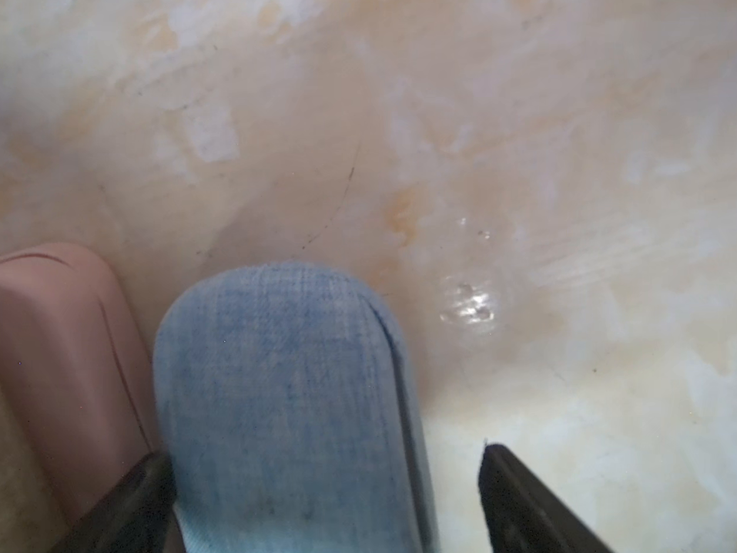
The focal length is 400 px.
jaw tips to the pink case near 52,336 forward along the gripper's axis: 0.8 cm
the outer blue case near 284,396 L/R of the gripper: left
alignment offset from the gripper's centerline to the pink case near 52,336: 6.3 cm left and 3.3 cm up
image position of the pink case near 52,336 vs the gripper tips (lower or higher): higher
